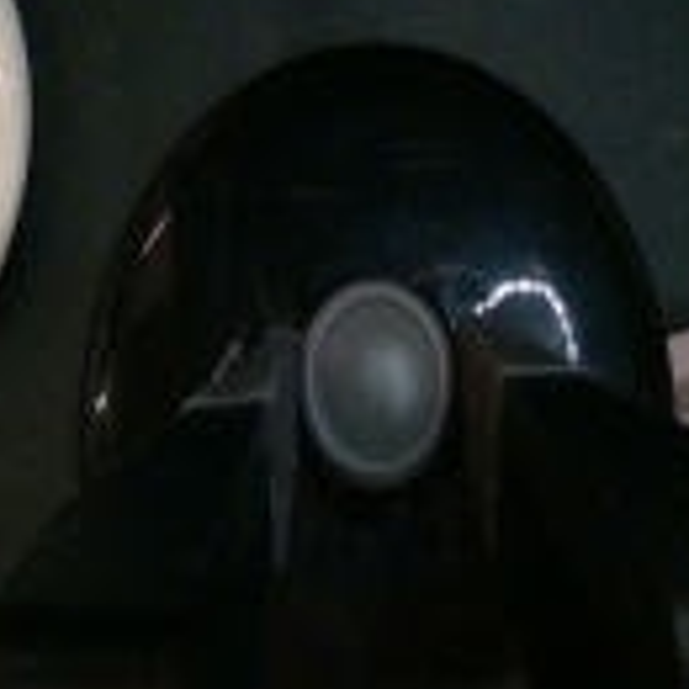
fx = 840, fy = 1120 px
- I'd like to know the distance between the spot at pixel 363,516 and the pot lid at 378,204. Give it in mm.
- Approximately 44 mm
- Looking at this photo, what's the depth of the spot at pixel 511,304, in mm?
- Approximately 154 mm
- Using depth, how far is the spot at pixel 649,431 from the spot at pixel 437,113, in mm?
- Approximately 77 mm
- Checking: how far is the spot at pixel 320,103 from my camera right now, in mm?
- Approximately 162 mm
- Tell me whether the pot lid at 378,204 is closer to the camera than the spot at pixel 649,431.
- No
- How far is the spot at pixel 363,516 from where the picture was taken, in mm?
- Approximately 147 mm
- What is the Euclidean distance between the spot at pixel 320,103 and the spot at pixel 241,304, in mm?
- Approximately 34 mm
